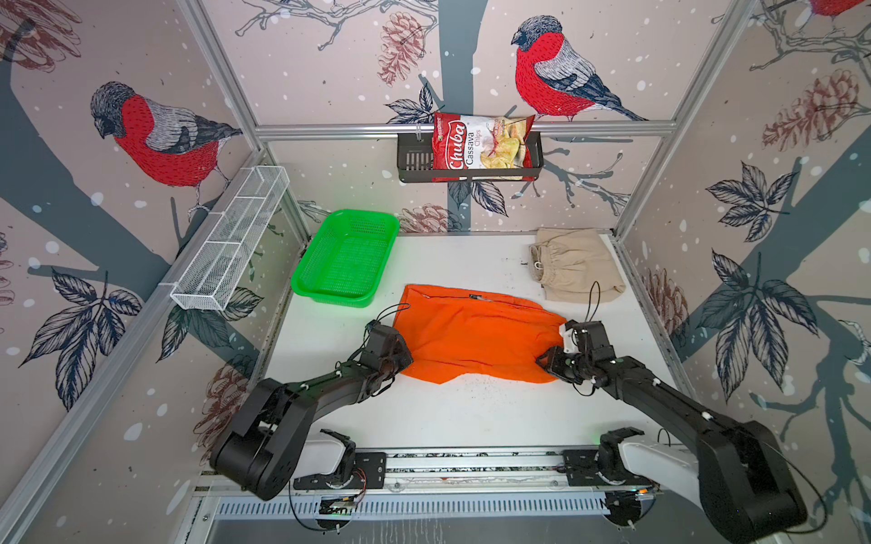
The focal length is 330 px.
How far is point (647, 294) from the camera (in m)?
1.114
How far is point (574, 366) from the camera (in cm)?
74.7
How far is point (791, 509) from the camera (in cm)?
40.5
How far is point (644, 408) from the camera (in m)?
0.561
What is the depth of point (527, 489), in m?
0.730
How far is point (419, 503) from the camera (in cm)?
71.2
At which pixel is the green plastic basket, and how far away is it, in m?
(346, 263), 1.150 m
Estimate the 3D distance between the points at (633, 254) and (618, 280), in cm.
22.2
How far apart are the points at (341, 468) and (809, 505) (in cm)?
90.8
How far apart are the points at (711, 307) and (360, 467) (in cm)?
94.4
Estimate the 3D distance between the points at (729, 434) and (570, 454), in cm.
39.2
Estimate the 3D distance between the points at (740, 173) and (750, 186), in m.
0.041
